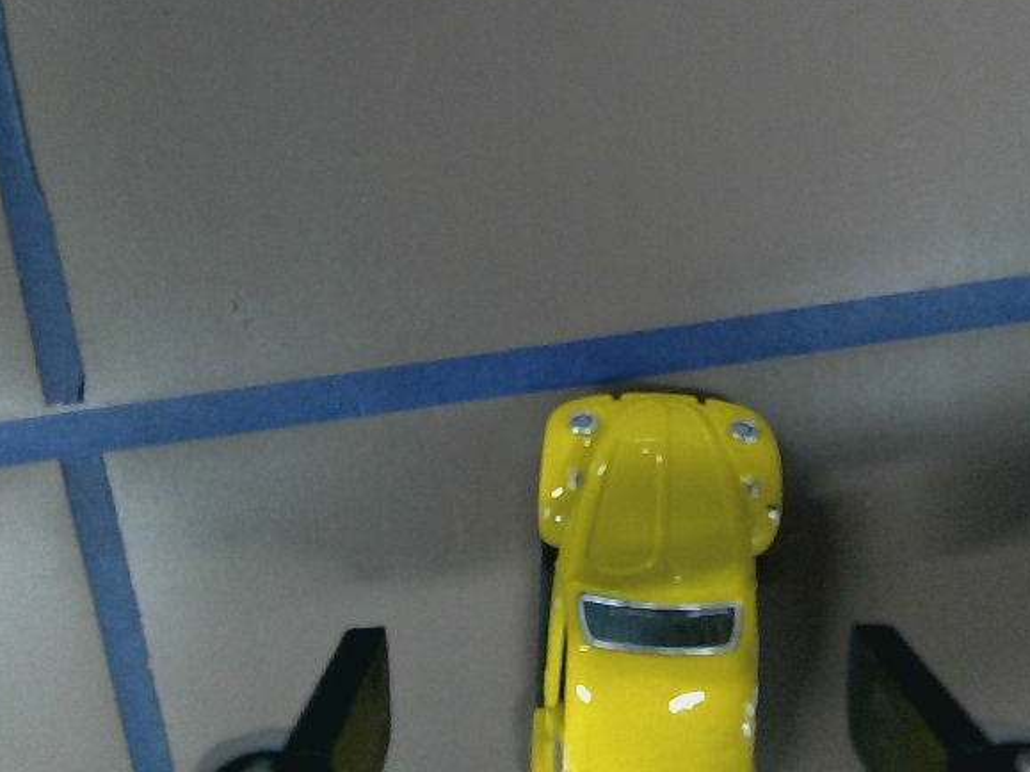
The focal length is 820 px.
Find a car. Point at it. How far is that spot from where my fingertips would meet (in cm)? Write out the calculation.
Where the fingertips would meet: pixel (623, 644), depth ≈ 16.0 cm
Car: pixel (659, 482), depth ≈ 16.0 cm
Forward = object depth - fingertip depth = 16.0 - 16.0 = 0.0 cm
Right of the fingertips ≈ 0.7 cm
Down from the fingertips ≈ -3.2 cm
Distance = sqrt(forward^2 + right^2 + down^2) = sqrt(0.0^2 + 0.7^2 + (-3.2)^2) = 3.3 cm
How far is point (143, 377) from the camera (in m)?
0.184
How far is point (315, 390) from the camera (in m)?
0.184
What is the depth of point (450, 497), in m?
0.186
